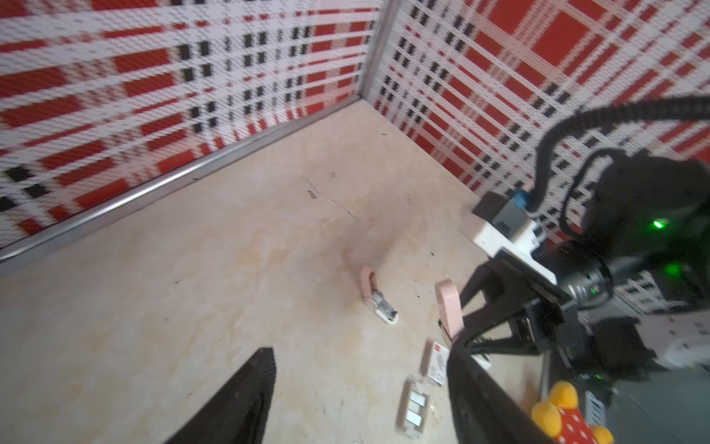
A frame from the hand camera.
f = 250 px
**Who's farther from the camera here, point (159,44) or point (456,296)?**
Point (159,44).

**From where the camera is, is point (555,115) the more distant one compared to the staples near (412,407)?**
yes

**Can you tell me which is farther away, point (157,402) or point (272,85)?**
Point (272,85), I'd say.

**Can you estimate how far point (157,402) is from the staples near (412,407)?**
About 33.5 cm, straight-line.

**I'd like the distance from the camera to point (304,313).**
About 39.8 cm.

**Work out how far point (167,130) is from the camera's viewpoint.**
Point (167,130) sits about 42.8 cm away.

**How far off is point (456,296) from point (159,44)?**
About 47.5 cm apart.

